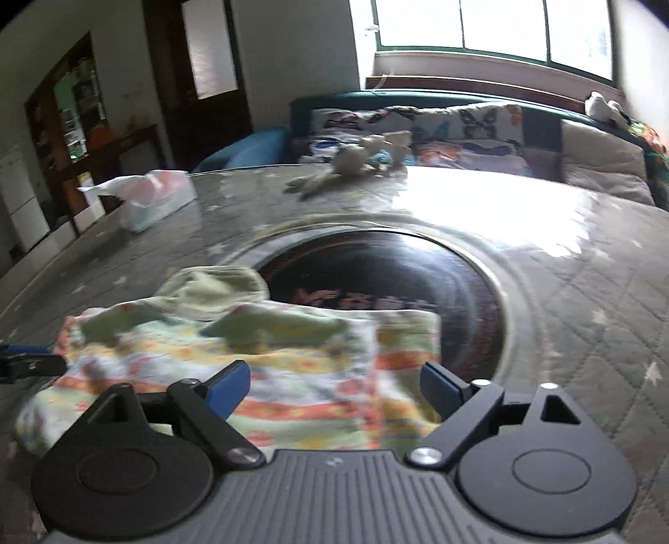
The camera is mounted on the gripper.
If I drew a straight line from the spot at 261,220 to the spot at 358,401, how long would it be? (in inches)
11.2 inches.
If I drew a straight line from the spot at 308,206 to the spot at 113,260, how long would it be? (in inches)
11.5 inches.
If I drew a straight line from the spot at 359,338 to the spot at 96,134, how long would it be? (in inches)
113.8 inches.
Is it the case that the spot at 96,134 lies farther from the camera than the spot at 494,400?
Yes.
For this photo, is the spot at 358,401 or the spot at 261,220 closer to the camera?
The spot at 358,401.
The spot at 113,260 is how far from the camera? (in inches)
14.3 inches.
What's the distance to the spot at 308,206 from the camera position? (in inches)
15.6 inches.
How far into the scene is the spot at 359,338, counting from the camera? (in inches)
7.9 inches.
